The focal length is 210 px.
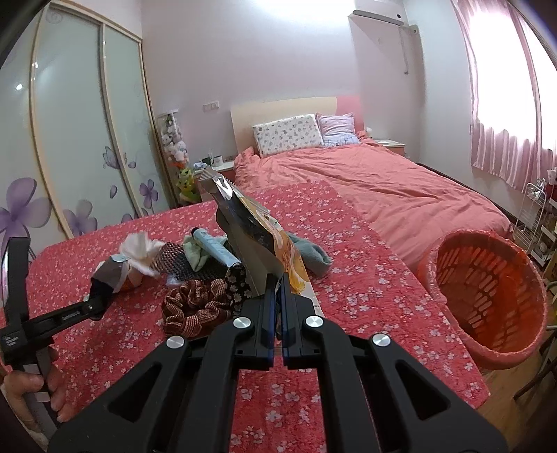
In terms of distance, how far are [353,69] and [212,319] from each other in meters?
2.721

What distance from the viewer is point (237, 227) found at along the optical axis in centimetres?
12.0

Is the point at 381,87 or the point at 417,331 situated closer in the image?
the point at 417,331

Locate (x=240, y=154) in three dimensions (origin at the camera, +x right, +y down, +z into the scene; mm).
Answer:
(-370, -698, 1963)

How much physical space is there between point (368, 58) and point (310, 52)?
2.432 ft

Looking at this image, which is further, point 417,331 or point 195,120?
point 195,120

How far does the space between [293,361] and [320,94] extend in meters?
2.507

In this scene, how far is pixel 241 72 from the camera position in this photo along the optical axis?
5.878ft

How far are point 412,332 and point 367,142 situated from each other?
2.186 m

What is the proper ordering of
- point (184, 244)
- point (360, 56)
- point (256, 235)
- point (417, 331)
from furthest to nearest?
point (360, 56) > point (184, 244) > point (417, 331) > point (256, 235)

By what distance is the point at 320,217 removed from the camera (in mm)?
393

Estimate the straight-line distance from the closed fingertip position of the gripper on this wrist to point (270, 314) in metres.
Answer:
0.043

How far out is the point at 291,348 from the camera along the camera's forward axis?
6.9 centimetres

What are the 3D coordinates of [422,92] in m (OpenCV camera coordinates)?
(1.966, -1.841, 2.005)

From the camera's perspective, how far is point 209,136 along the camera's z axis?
2.066 m

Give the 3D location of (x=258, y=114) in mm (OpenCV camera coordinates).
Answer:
(-212, -1154, 1976)

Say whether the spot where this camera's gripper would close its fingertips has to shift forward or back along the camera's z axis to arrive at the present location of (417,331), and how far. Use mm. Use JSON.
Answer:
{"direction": "forward", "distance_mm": 37}

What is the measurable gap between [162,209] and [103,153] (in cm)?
96.4

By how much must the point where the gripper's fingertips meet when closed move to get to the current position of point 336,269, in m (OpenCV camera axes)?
(0.074, 0.019, 0.142)

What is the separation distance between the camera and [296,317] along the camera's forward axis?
8.6 centimetres

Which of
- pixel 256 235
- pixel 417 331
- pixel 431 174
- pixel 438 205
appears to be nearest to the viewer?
pixel 256 235

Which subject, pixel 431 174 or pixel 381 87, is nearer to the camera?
pixel 431 174

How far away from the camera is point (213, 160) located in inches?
82.43

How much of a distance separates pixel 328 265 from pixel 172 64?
2.533 metres

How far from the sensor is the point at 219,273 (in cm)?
24.9

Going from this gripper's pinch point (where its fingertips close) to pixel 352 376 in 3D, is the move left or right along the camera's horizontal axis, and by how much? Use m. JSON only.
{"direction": "right", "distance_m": 0.021}

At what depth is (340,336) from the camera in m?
0.069
